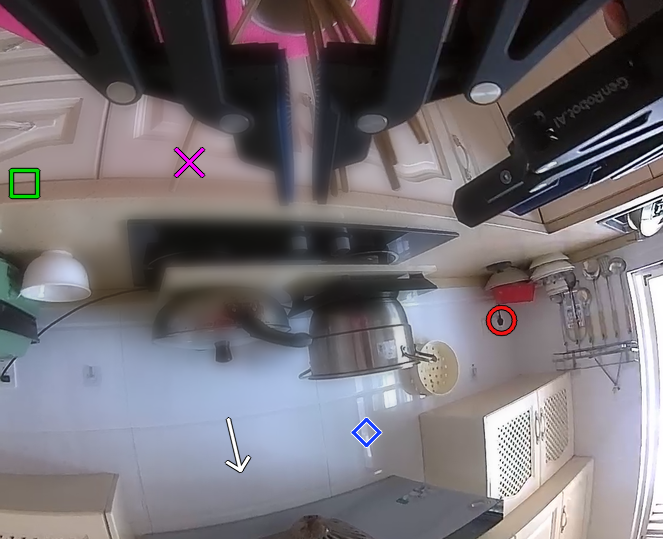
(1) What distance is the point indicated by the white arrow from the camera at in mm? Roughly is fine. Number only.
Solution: 953
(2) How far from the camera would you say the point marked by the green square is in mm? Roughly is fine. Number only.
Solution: 386
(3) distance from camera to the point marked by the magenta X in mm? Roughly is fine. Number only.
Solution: 531
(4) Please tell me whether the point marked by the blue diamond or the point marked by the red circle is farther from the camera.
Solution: point marked by the red circle
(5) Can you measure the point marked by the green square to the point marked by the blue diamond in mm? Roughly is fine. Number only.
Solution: 1225
